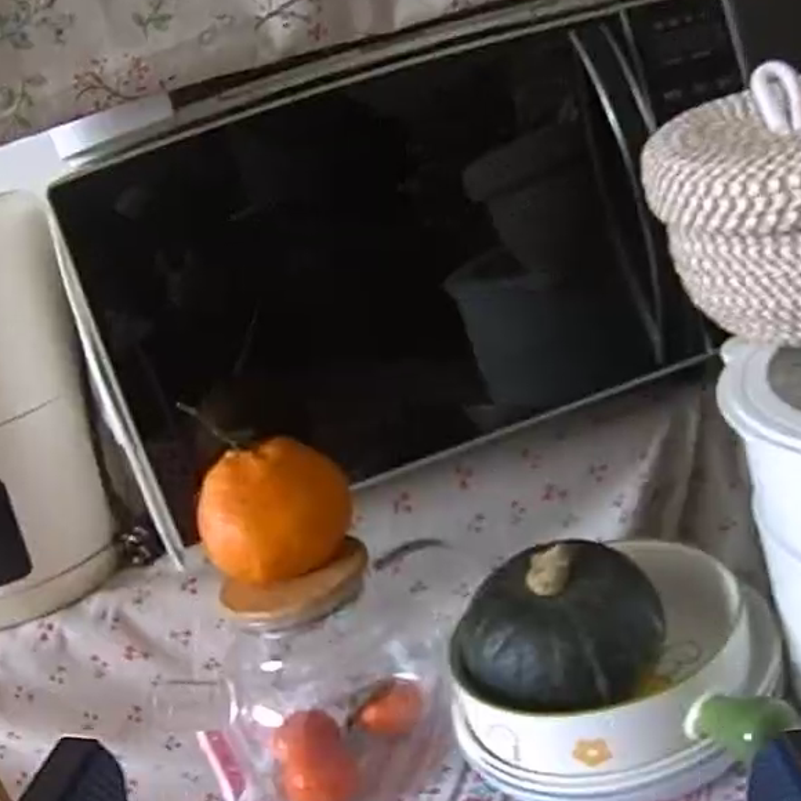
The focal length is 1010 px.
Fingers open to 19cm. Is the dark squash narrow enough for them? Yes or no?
Yes.

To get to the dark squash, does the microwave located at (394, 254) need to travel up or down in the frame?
Down.

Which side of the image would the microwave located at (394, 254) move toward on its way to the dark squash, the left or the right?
Right.

